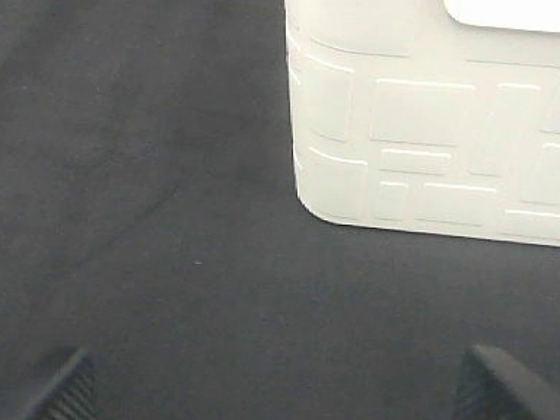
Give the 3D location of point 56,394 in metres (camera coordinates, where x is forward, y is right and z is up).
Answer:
(0.103, -0.031, -0.026)

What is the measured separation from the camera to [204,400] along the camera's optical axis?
38.8 cm

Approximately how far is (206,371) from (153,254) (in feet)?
0.285

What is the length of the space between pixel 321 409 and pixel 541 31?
0.704 feet

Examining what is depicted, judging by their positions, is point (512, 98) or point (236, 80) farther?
point (236, 80)

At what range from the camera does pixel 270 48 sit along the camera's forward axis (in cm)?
57.6

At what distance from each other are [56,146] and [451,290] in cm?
28.3

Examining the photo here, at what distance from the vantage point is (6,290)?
431 millimetres

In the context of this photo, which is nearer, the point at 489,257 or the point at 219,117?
the point at 489,257

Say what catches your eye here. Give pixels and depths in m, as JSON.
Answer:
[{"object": "desk", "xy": [98, 175], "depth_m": 0.489}]

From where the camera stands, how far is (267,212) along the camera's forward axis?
470mm

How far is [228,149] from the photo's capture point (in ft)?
1.658

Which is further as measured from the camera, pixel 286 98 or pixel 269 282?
pixel 286 98

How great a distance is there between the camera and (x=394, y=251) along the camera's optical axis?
45.0cm

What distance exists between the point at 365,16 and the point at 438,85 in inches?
2.12

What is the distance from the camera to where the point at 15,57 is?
56.7 cm

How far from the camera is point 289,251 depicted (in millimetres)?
450

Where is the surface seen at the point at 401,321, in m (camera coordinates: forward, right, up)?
(0.419, 0.070, -0.064)
